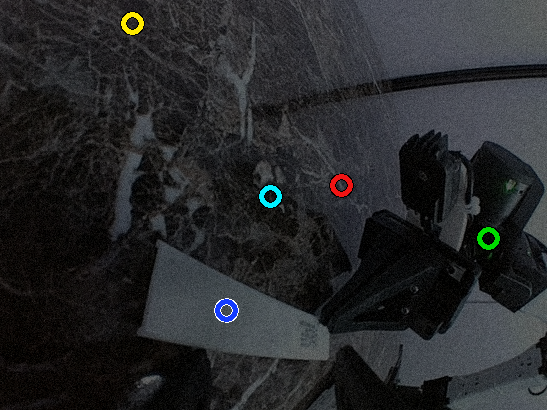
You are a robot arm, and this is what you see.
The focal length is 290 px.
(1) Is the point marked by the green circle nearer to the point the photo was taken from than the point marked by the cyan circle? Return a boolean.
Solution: false
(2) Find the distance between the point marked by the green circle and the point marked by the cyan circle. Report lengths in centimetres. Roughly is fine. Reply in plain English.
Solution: I'd say 22 cm.
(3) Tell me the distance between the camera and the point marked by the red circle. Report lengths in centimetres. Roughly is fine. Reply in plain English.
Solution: It's 23 cm away.
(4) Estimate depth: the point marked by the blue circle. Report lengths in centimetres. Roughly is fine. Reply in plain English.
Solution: 11 cm.
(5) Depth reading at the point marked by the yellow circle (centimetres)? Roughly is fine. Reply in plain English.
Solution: Its depth is about 8 cm.
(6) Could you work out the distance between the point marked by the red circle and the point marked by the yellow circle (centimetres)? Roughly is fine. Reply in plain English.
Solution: It's about 19 cm.
